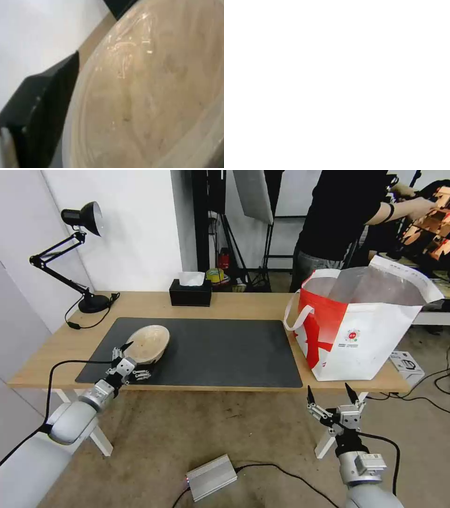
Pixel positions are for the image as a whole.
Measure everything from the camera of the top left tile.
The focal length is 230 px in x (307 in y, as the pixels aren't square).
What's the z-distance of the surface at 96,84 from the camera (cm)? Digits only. 22.4
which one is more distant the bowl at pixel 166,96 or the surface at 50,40 surface at 50,40
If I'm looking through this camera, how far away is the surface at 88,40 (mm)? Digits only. 642
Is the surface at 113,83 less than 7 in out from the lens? no
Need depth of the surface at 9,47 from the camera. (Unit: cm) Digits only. 66.0
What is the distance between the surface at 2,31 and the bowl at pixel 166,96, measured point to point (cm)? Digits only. 57.6
